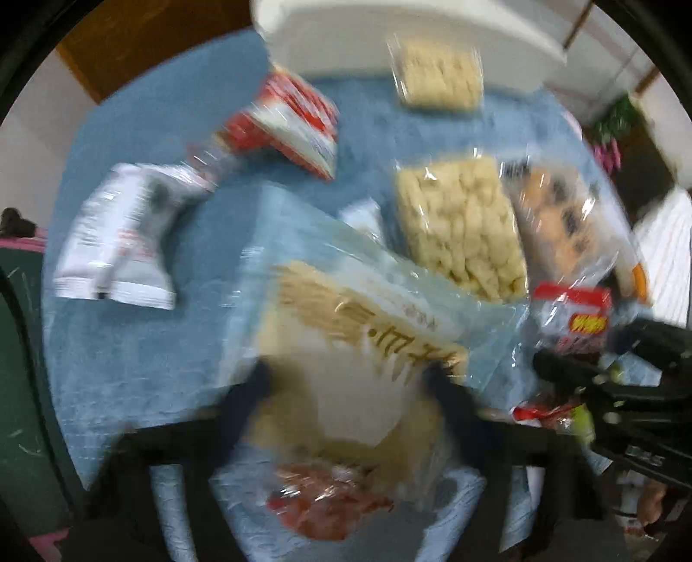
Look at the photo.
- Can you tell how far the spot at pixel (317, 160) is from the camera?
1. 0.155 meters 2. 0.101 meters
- 1. 0.155 meters
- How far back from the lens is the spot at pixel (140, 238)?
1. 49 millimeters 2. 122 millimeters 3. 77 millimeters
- 2. 122 millimeters
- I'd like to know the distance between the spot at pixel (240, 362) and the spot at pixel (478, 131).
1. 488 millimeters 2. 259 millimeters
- 2. 259 millimeters
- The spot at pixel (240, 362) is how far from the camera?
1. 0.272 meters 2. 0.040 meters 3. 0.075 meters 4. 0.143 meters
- 4. 0.143 meters
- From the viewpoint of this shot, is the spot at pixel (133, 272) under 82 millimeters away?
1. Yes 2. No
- 2. No
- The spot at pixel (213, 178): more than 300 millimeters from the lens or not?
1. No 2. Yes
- 1. No
